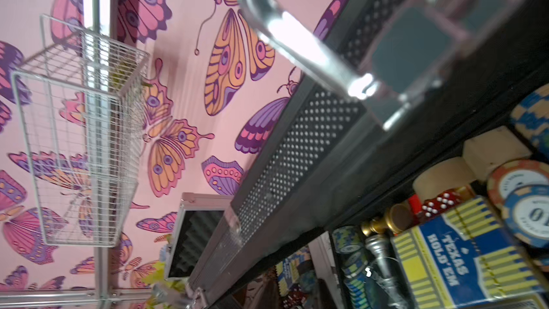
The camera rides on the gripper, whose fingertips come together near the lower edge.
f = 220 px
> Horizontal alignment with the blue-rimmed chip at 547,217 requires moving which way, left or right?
right
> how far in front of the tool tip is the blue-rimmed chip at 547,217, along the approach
4.6 cm
